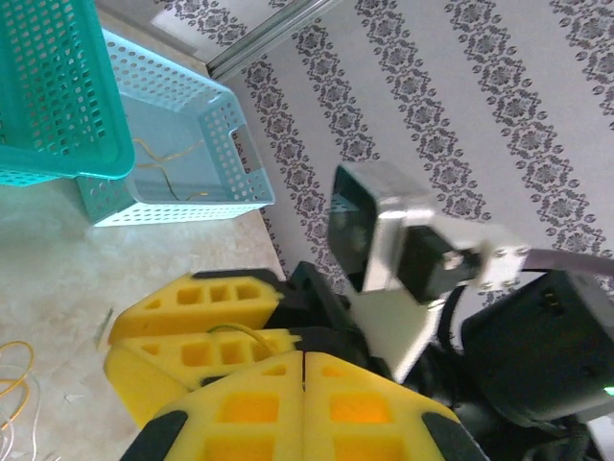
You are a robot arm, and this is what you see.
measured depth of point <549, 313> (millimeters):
155
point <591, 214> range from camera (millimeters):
583
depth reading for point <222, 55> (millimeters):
801
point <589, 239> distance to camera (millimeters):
587
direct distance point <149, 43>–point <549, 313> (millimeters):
686
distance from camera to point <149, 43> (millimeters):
625
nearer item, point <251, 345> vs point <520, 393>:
point <251, 345>
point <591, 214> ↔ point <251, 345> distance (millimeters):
655
